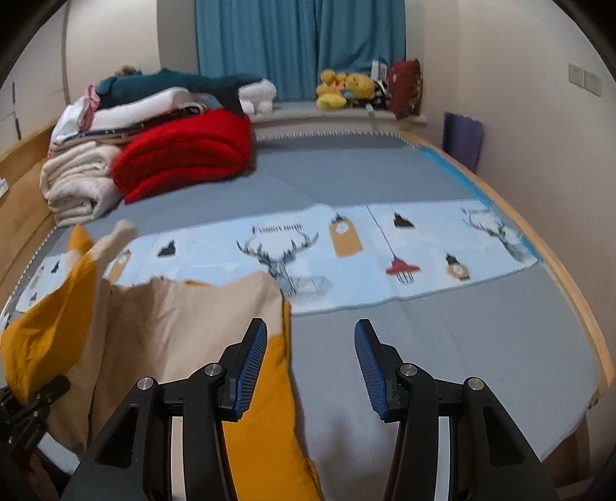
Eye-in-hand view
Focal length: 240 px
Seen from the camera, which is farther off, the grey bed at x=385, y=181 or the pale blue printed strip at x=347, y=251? The grey bed.
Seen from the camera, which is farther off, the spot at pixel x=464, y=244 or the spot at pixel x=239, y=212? The spot at pixel x=239, y=212.
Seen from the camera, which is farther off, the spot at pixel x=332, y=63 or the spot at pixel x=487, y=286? The spot at pixel x=332, y=63.
